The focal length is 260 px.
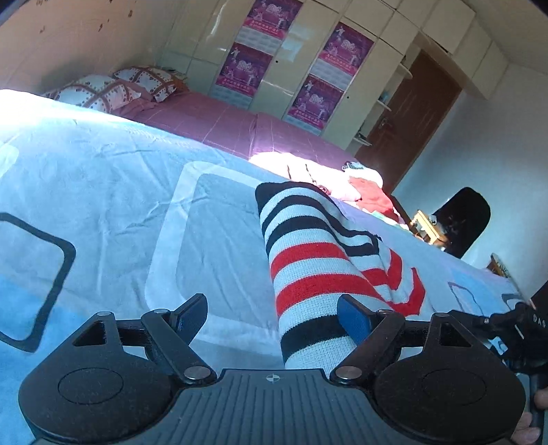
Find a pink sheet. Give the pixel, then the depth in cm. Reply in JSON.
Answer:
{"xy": [218, 122], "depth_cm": 141.3}

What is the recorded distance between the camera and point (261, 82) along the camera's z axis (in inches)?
84.35

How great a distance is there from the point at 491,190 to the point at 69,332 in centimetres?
308.0

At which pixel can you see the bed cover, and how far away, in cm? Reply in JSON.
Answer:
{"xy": [101, 191], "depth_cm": 23.2}

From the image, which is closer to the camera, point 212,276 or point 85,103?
point 212,276

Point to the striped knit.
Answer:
(318, 274)

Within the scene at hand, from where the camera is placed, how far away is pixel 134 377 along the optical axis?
0.167ft

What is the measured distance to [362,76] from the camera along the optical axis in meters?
2.105

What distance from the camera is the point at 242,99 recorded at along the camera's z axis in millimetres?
2226

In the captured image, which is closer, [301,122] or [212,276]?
[212,276]

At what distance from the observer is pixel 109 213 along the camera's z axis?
0.213m

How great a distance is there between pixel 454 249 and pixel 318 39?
7.910 feet

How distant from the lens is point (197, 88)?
6.938 feet

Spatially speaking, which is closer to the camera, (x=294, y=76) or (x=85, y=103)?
(x=85, y=103)

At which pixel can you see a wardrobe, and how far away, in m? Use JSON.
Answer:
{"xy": [291, 57], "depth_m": 2.001}

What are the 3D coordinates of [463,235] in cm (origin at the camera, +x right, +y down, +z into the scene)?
(193.4, 9.8, 212.2)

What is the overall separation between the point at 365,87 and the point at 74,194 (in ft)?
8.533

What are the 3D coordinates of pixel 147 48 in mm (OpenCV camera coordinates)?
(-963, -1367, 1481)

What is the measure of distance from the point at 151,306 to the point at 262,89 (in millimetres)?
2398

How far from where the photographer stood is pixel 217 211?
29.8cm

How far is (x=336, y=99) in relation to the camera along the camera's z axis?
7.427 ft
